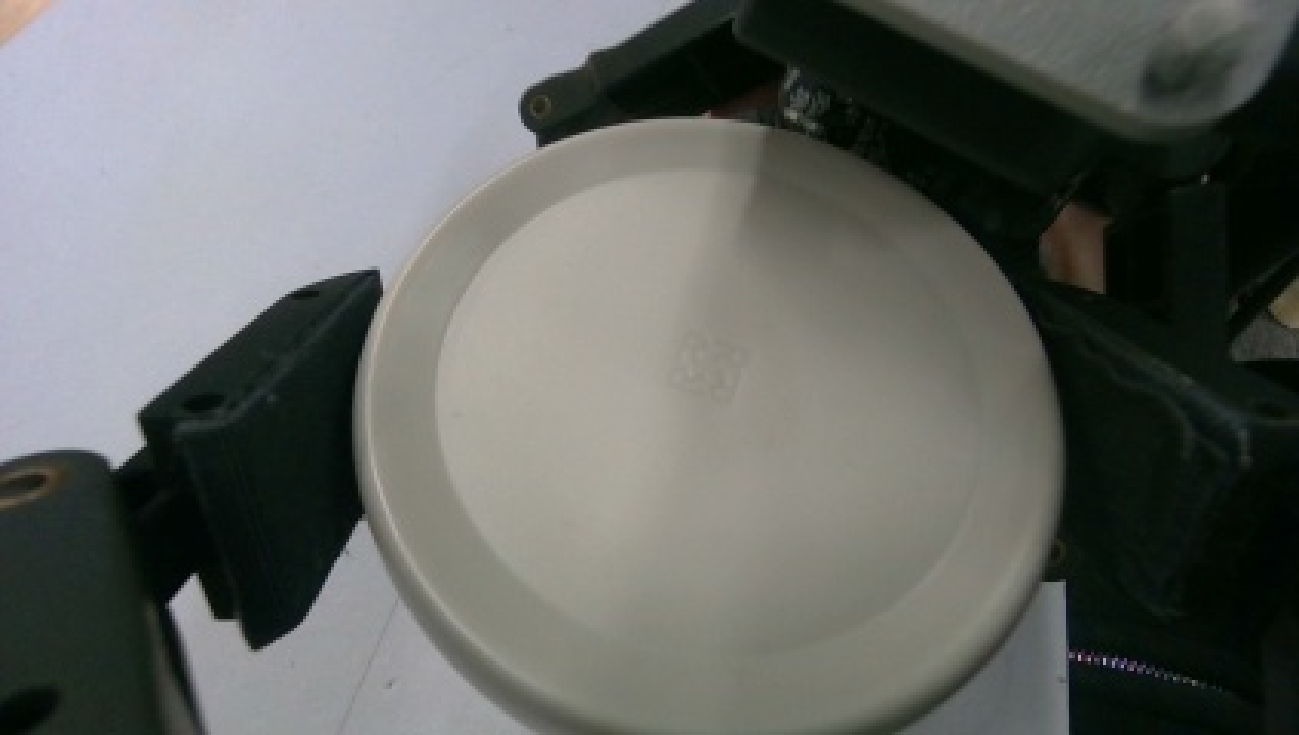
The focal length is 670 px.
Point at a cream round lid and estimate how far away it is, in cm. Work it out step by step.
Position in the image: (709, 451)
Edge pixels: (356, 421), (1058, 431)
Apparent size = sqrt((1058 - 356)**2 + (431 - 421)**2) = 702 px
Real size ~ 7.7 cm
Distance = focal length * real size / apparent size = 670 * 7.7 / 702 = 7.3 cm
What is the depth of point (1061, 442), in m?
0.072
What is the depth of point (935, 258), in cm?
8.3
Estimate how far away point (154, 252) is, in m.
0.271
